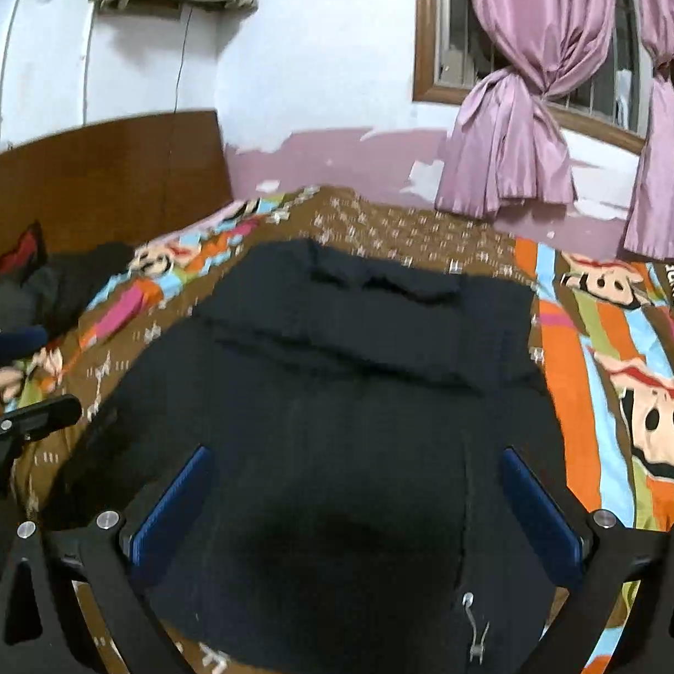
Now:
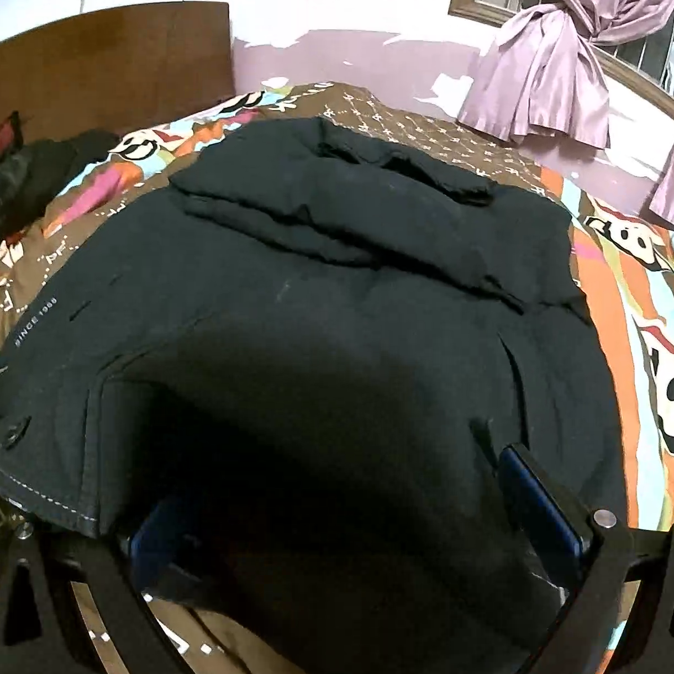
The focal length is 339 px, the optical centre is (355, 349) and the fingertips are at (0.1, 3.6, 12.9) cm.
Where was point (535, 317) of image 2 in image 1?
[496, 397]
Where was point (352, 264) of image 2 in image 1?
[346, 377]
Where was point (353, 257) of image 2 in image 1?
[346, 371]
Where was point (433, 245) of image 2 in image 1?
[410, 354]
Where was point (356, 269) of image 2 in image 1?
[349, 382]
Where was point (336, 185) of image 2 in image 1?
[329, 311]
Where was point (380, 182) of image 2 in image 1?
[363, 302]
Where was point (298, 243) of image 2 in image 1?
[302, 364]
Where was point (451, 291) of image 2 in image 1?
[424, 391]
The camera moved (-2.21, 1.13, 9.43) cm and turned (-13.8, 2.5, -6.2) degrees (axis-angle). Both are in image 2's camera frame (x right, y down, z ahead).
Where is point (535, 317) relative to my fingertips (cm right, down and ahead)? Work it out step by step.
Match in image 1: (496, 397)
Lens distortion: too large to triangulate
Depth by eye ≈ 26.9 cm
Right of the camera ≈ 16.0 cm
Down from the camera ≈ -2.9 cm
Offset = (right, down, depth) - fingertips = (16.0, -2.9, 26.9) - (0.1, 3.6, 12.9) = (15.9, -6.5, 14.0) cm
Is that point where the fingertips would close? no
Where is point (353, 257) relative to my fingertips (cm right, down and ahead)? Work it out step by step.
Match in image 1: (346, 371)
Lens distortion: too large to triangulate
Depth by eye ≈ 29.2 cm
Right of the camera ≈ -0.2 cm
Down from the camera ≈ -8.2 cm
Offset = (right, down, depth) - fingertips = (-0.2, -8.2, 29.2) - (0.1, 3.6, 12.9) = (-0.3, -11.8, 16.3) cm
Is that point where the fingertips would close? no
